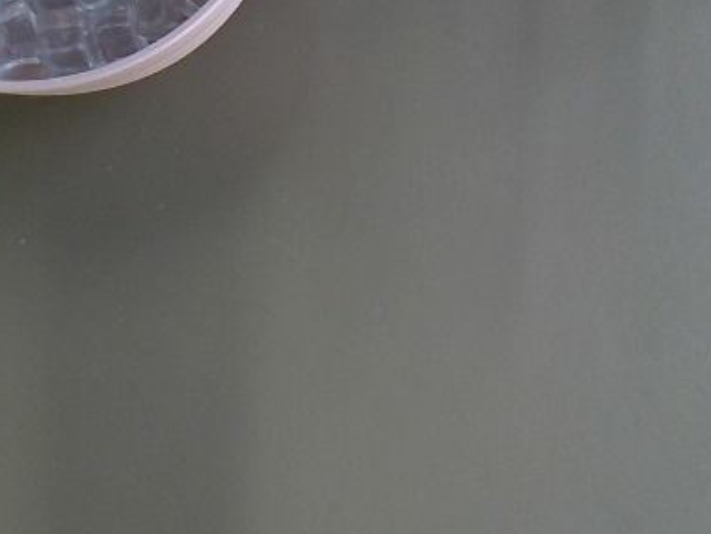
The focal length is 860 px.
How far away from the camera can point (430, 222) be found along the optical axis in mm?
401

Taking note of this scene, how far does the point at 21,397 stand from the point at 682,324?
0.308 metres

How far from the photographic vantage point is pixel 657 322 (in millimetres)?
395

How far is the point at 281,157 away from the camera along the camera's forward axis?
1.328ft

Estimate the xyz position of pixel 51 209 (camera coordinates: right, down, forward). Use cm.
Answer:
(-14.0, -2.6, 40.8)

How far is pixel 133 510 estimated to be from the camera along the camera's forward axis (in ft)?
1.315

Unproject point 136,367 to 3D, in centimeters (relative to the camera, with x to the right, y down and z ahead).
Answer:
(-10.1, 4.7, 40.3)

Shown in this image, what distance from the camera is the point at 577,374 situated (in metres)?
0.395

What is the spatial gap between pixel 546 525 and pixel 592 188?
6.26 inches

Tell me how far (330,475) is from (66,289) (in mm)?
149

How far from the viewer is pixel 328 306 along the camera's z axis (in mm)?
401

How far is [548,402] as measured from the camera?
1.297 ft

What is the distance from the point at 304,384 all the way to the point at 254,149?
0.111m

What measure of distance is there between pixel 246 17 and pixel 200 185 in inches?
3.19

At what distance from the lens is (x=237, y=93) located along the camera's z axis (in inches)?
16.02

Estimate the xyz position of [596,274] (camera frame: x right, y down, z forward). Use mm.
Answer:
(113, 3, 397)

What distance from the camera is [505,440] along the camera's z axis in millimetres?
395

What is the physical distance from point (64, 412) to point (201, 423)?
2.49 inches
